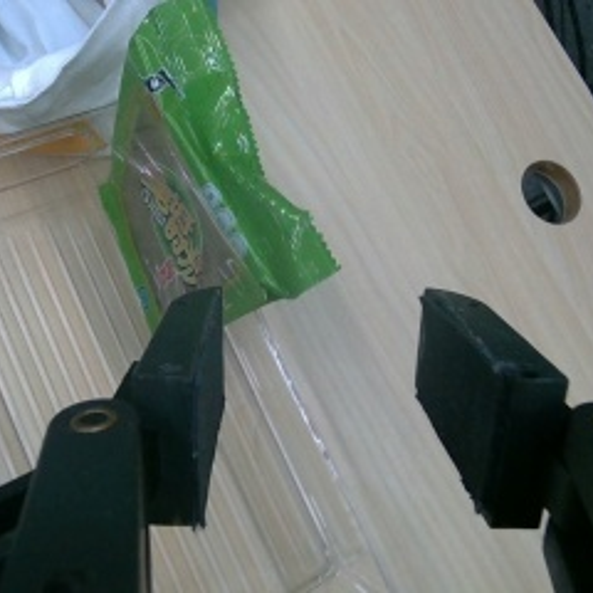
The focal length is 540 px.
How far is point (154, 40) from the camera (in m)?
0.19
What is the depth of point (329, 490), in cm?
30.4
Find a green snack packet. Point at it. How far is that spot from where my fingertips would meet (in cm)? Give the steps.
Where the fingertips would meet: pixel (318, 327), depth: about 11.2 cm
Green snack packet: pixel (213, 231), depth: about 19.5 cm
Ahead = object depth - fingertip depth = 19.5 - 11.2 = 8.3 cm
Right of the fingertips: about -3.1 cm
Down from the fingertips: about -3.0 cm
Distance = sqrt(ahead^2 + right^2 + down^2) = sqrt(8.3^2 + (-3.1)^2 + (-3.0)^2) = 9.4 cm
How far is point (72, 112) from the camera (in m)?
0.25
